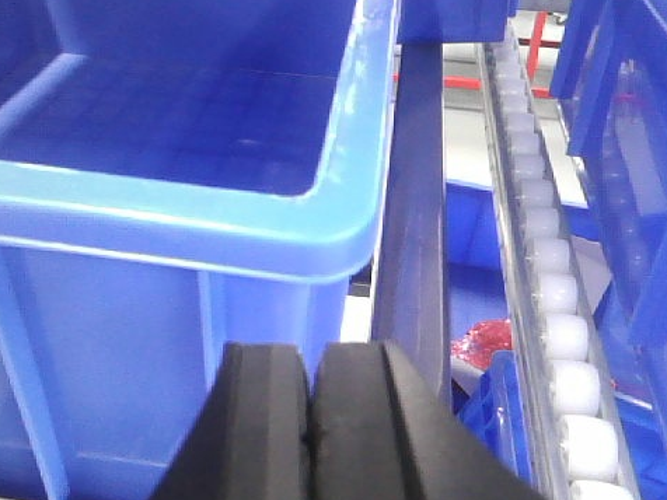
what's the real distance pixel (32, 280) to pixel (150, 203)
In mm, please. 52
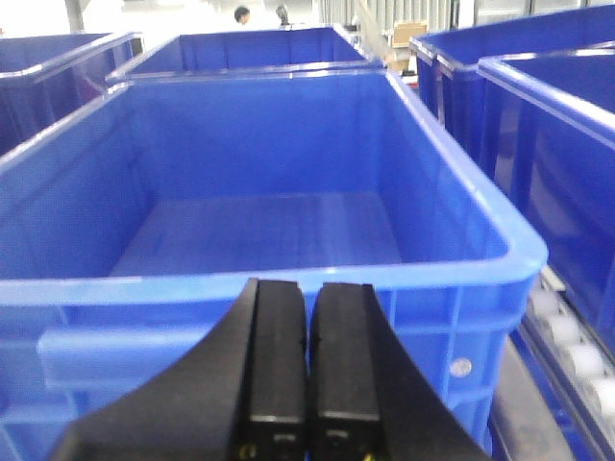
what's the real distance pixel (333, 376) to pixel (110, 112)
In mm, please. 463
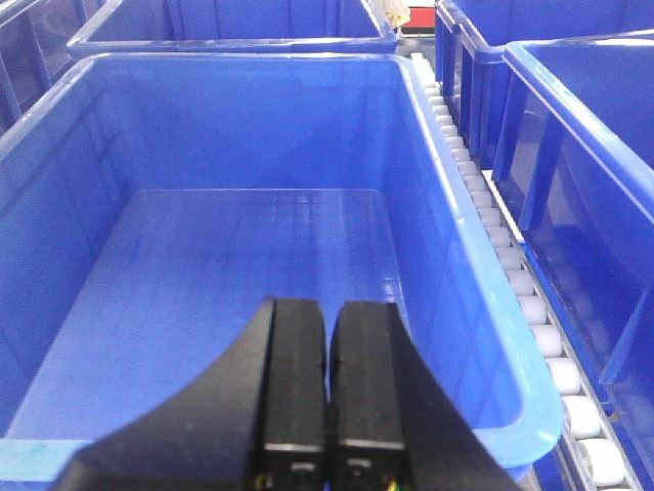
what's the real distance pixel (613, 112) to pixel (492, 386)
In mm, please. 493
